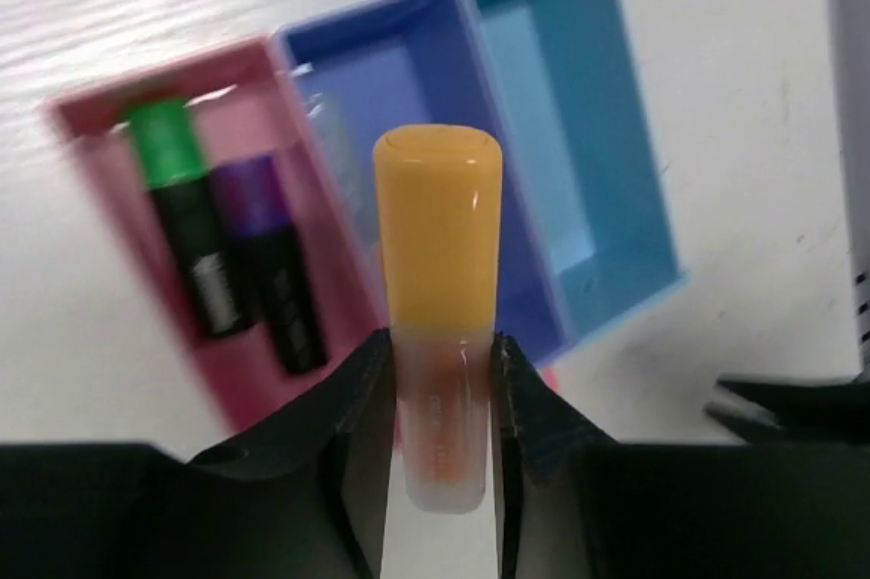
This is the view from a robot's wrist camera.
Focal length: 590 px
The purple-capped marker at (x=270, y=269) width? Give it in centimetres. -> ~2.5 cm.
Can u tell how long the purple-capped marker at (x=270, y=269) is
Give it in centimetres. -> ~10.2 cm.
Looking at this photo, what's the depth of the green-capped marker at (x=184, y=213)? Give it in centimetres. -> ~24.7 cm.
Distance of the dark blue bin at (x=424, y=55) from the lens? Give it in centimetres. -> ~27.4 cm.
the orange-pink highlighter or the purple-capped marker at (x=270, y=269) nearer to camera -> The orange-pink highlighter.
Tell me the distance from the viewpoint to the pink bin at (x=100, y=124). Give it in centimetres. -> ~22.9 cm.
